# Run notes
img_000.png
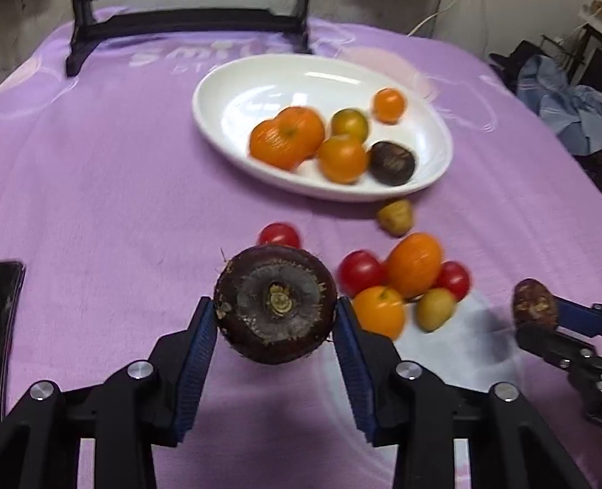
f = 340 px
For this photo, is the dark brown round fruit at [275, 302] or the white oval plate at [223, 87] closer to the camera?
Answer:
dark brown round fruit
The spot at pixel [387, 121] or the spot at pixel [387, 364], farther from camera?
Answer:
spot at pixel [387, 121]
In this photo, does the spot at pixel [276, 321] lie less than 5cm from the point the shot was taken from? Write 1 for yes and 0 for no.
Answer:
0
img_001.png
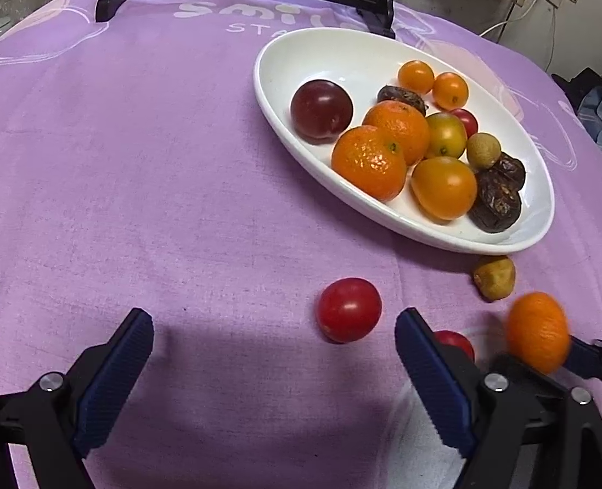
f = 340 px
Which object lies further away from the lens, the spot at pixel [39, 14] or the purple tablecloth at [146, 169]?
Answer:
spot at pixel [39, 14]
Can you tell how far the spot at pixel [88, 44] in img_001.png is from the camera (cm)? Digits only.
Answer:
23.3
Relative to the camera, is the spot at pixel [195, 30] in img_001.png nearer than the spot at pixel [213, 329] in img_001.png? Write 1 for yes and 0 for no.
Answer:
0
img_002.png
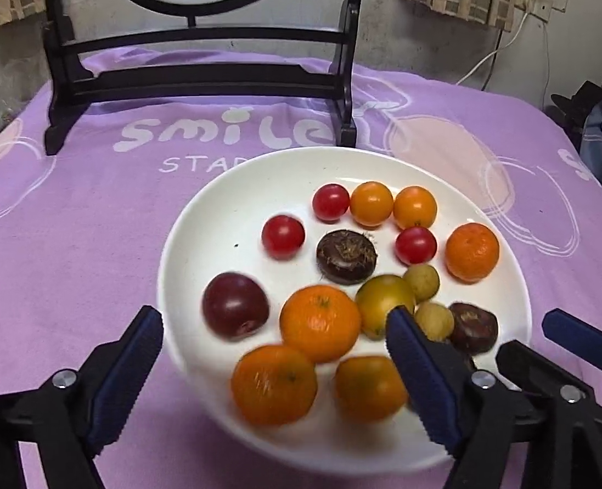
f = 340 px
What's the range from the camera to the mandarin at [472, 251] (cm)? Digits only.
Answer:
22.4
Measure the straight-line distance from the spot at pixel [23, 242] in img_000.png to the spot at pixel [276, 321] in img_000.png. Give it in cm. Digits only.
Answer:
21.4
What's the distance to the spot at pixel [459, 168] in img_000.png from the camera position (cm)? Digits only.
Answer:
33.7
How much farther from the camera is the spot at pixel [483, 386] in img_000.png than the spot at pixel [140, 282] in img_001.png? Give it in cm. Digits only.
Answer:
4.8
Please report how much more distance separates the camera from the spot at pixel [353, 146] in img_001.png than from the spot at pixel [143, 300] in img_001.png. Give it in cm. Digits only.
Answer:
2.5
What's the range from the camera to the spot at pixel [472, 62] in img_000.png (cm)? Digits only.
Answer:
57.4
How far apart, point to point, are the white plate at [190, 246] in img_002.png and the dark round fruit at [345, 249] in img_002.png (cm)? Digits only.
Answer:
10.3
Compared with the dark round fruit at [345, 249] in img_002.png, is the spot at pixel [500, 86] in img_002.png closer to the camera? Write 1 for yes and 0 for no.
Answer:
0
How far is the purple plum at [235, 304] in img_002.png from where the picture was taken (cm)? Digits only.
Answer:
17.6
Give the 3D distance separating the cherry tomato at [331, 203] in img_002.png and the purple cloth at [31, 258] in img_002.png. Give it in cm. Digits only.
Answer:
24.9
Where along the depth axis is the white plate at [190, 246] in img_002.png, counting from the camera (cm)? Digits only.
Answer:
21.8
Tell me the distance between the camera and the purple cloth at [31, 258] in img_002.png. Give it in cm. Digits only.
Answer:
21.0
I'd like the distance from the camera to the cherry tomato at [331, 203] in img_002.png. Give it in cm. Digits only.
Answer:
25.5
